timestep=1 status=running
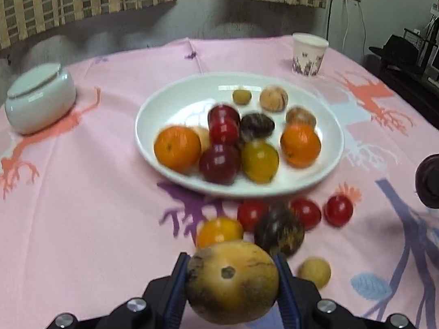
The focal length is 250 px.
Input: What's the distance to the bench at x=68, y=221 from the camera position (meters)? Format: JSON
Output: {"answer_m": 0.216}
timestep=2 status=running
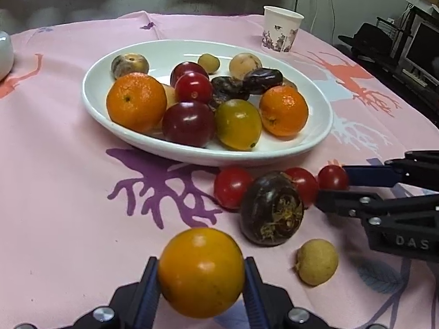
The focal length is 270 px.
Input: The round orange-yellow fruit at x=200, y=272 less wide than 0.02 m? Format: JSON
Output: {"answer": false}
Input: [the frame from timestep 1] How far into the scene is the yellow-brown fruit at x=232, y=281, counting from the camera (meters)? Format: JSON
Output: {"answer_m": 0.093}
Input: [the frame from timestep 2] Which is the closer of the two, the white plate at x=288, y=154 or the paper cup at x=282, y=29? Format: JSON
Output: {"answer": "white plate"}
